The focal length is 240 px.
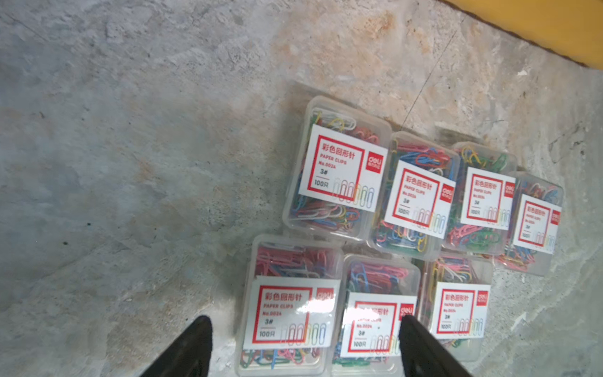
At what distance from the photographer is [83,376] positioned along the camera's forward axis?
0.122 meters

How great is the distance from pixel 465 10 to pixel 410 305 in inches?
7.77

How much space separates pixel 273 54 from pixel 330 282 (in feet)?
0.420

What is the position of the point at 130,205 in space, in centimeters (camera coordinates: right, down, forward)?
(-8.9, 0.8, 12.5)

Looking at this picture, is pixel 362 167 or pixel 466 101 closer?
pixel 362 167

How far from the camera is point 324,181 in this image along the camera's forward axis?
0.127m

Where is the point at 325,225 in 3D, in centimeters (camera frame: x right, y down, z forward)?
(1.3, 1.9, 13.2)

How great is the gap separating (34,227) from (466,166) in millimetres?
241

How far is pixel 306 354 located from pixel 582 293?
0.299m

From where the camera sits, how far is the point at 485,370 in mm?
202

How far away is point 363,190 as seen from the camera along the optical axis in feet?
0.437

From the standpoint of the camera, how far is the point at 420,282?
153mm

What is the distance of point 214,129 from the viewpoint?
13.4 centimetres

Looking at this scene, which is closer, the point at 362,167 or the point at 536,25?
the point at 362,167

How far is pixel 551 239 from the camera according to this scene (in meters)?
0.180

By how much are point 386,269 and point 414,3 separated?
0.173 meters

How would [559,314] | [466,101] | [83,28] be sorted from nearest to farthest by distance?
1. [83,28]
2. [466,101]
3. [559,314]

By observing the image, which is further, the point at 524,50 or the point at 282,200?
the point at 524,50

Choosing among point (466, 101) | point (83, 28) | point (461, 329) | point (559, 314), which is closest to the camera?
point (83, 28)

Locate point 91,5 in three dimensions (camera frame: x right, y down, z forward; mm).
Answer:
(-101, -83, 116)

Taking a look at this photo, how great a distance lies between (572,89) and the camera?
218 millimetres

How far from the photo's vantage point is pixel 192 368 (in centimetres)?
7.9

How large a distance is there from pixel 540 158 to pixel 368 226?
7.64 inches
